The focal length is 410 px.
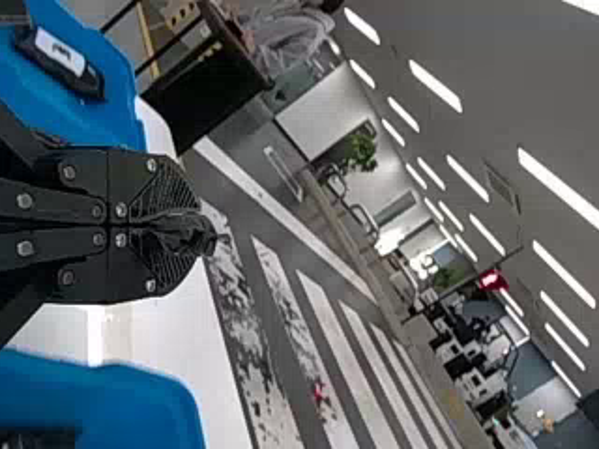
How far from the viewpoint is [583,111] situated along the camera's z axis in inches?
117.42

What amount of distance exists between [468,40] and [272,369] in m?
3.66

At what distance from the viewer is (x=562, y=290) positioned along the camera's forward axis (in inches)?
249.31

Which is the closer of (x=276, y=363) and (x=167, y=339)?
(x=167, y=339)

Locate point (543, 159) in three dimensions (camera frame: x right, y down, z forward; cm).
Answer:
(259.4, -68.7, 411.7)

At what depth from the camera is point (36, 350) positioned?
33.5cm

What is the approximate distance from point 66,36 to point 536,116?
4075 mm

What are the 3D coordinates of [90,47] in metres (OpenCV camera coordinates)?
(-0.344, -0.294, 0.694)

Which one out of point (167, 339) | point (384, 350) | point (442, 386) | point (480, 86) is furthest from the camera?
point (442, 386)

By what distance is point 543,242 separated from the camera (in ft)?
18.83

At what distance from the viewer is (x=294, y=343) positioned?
2.82 m

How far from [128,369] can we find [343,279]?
5605mm

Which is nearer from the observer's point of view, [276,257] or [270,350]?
[270,350]

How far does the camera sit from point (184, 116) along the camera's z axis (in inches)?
80.13

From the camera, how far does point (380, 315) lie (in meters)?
6.54

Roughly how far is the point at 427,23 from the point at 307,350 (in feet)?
12.84

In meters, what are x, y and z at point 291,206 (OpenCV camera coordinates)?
(-0.112, -0.263, 6.043)

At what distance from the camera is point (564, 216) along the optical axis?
451.1 centimetres

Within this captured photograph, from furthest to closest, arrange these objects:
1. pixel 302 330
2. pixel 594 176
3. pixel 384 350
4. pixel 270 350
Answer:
pixel 384 350
pixel 594 176
pixel 302 330
pixel 270 350

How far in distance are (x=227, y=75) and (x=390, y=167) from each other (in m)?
7.21

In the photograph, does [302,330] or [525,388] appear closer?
[302,330]

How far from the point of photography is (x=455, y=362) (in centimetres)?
854.4

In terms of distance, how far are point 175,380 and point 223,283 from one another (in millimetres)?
2209
